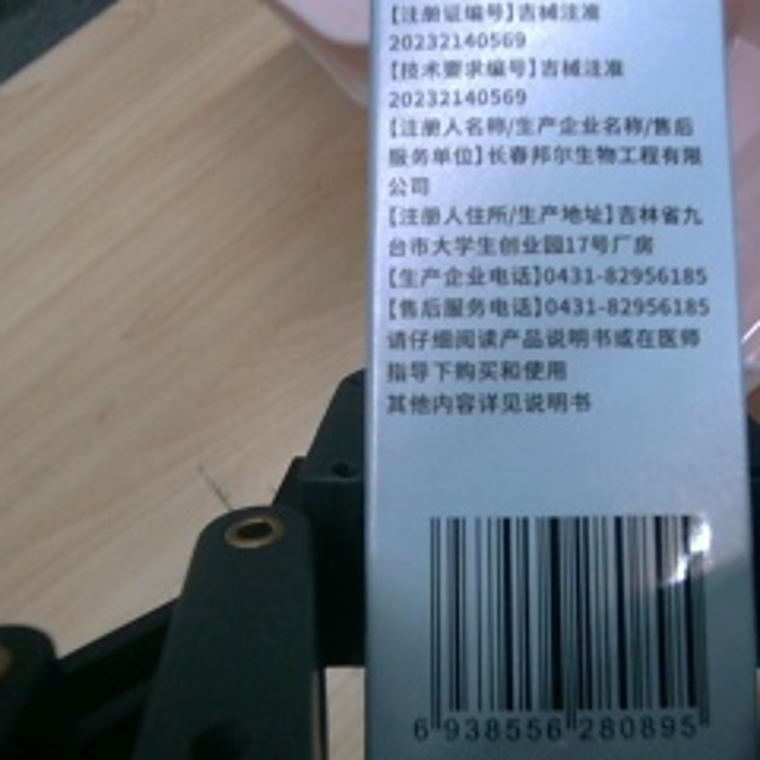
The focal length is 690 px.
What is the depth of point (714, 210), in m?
0.074
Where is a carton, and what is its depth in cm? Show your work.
Location: (555, 286)
Endpoints: (365, 379), (739, 379)
Span in pixels = 739 - 365 = 374 px
True span ~ 3.9 cm
Depth = focal length * true span / span in pixels = 690 * 3.9 / 374 = 7.2 cm
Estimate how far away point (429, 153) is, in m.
0.075
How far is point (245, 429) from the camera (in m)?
0.324
